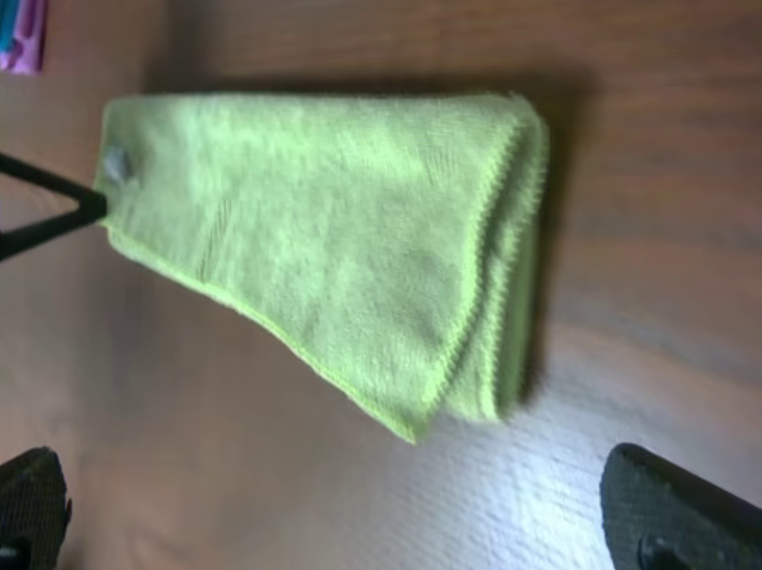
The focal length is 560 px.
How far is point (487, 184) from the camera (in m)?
0.154
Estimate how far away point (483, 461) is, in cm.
17.5
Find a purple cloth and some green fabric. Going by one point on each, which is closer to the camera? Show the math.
Purple cloth: pixel (19, 60), depth ≈ 56.4 cm
Green fabric: pixel (327, 209), depth ≈ 21.3 cm
Depths: 21.3 < 56.4
Closer: green fabric
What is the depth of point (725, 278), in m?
0.124
